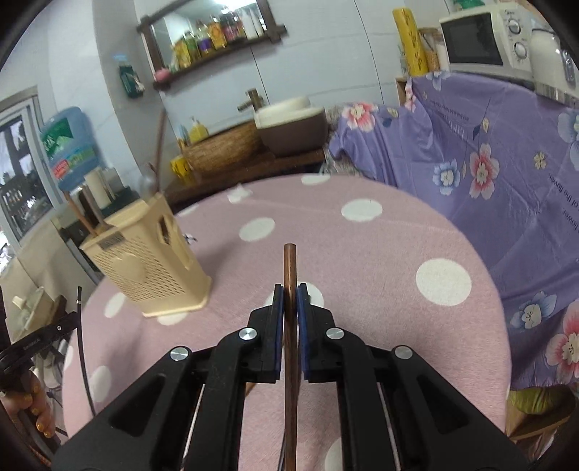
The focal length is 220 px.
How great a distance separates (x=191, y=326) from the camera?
0.842 ft

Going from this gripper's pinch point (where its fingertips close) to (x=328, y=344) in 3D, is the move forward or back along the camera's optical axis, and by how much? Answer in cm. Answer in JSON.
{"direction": "back", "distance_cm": 5.4}

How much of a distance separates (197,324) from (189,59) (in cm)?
118.7

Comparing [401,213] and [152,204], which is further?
[401,213]

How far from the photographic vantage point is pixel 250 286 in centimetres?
29.2

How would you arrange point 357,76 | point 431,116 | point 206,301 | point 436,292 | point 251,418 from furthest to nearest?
1. point 357,76
2. point 431,116
3. point 206,301
4. point 436,292
5. point 251,418

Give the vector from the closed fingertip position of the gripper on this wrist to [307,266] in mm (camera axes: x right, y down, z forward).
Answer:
(23, 6, 163)

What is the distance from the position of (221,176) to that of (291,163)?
272 mm

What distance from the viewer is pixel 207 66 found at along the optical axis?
34.47 inches

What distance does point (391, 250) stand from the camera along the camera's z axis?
0.880 feet

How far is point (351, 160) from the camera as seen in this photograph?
0.683 m

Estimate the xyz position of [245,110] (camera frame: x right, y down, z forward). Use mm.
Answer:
(-232, -654, 1034)

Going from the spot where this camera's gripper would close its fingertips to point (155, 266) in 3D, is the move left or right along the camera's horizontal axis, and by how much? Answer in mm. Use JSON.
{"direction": "left", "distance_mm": 164}

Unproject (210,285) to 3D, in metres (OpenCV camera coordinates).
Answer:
(-0.119, 0.076, 0.312)

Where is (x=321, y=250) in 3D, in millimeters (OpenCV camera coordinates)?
(44, 22, 309)

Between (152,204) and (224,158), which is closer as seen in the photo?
(152,204)

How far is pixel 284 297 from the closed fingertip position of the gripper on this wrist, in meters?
0.010

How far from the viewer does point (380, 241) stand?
28.7 centimetres

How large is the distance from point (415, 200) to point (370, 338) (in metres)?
0.258

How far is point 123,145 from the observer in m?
0.750

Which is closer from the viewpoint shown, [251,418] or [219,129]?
[251,418]

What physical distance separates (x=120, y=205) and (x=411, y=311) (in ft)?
3.456

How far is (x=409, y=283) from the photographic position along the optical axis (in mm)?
220

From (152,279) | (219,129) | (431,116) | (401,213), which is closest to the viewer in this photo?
(152,279)

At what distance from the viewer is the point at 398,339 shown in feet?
0.574

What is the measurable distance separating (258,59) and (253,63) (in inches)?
1.35

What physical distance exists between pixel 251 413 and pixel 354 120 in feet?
2.488
